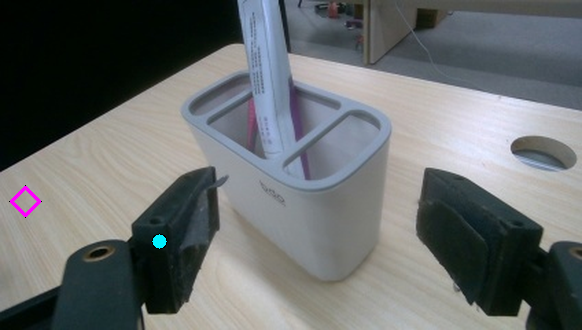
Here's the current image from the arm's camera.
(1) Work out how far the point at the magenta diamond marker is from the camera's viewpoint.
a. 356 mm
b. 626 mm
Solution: a.
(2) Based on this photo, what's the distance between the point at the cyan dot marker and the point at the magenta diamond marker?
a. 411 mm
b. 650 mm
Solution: a.
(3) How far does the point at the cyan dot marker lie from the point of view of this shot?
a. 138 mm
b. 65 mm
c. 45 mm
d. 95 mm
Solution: b.
